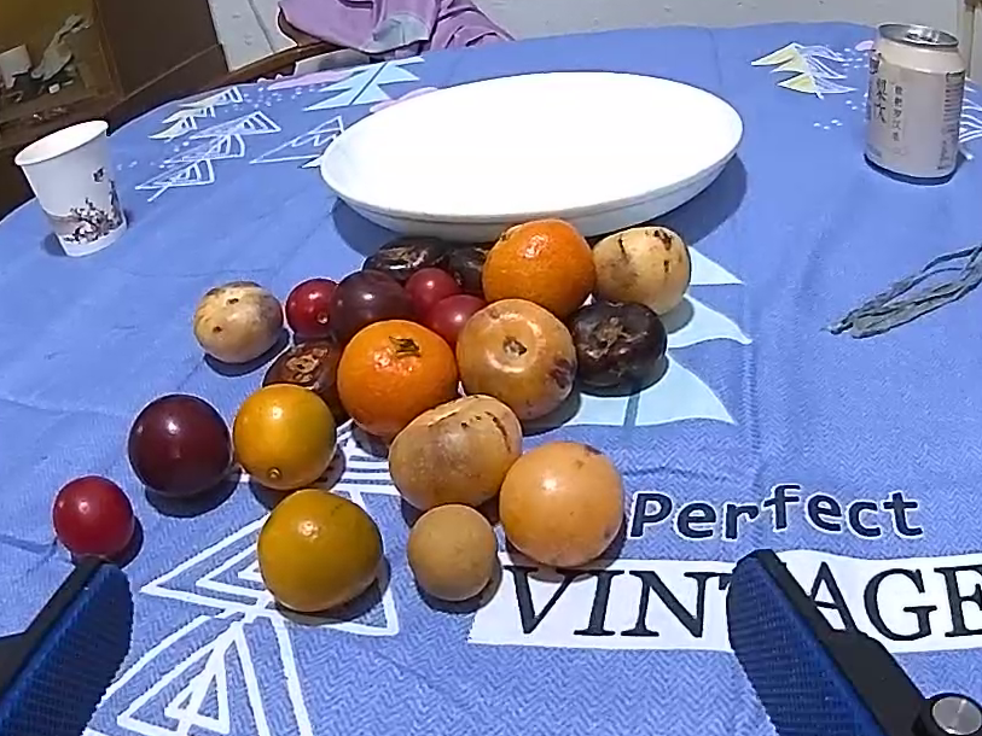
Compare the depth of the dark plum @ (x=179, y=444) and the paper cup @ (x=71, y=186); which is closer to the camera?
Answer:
the dark plum
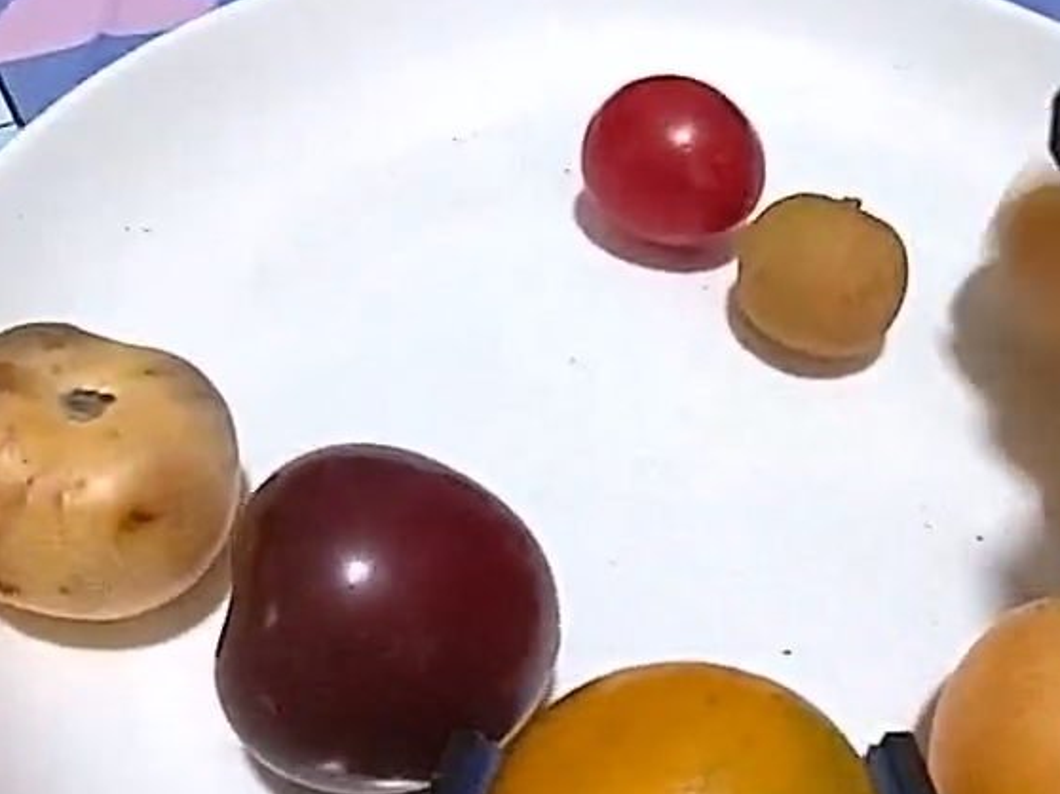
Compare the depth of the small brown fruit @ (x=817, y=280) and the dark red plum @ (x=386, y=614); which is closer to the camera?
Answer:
the dark red plum
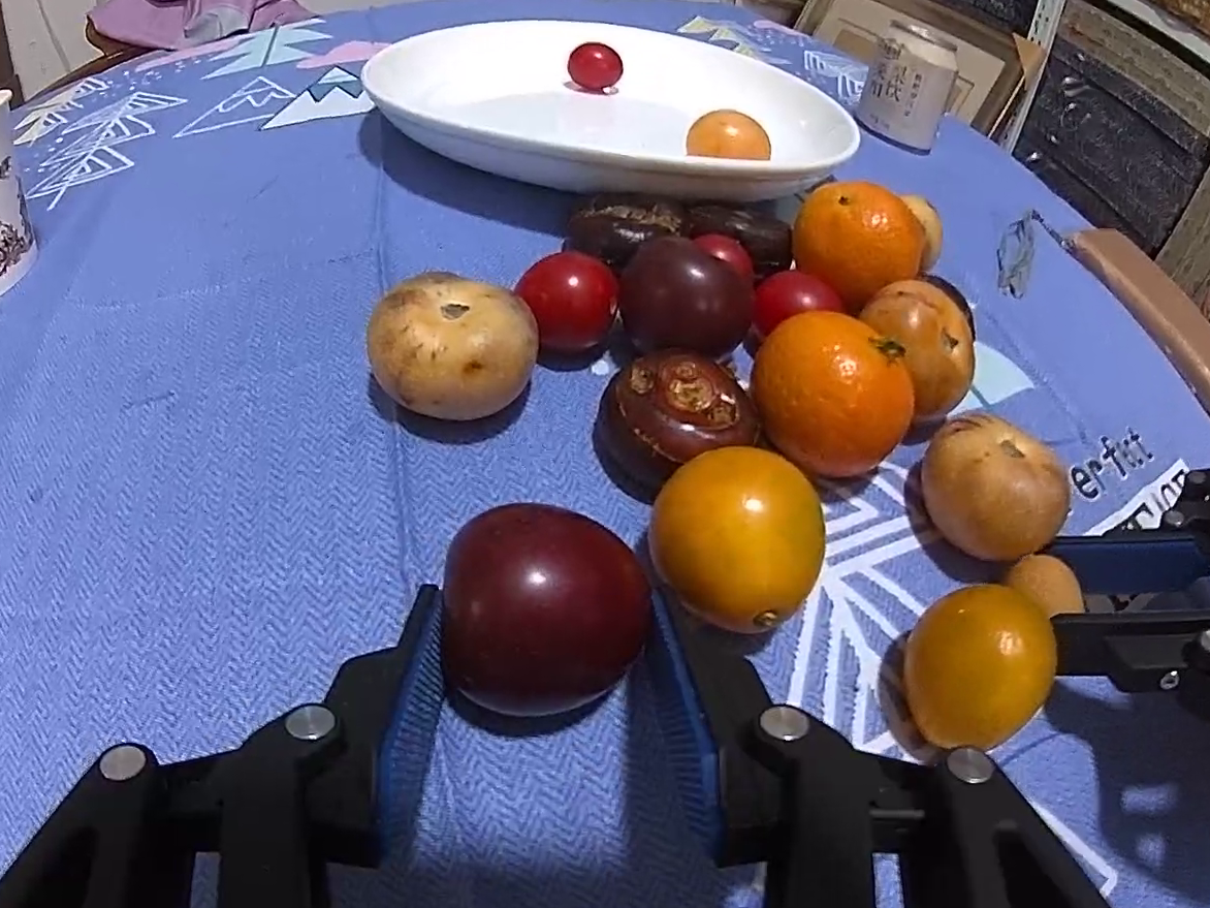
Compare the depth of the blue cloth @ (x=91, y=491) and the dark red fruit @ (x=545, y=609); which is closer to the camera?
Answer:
the dark red fruit
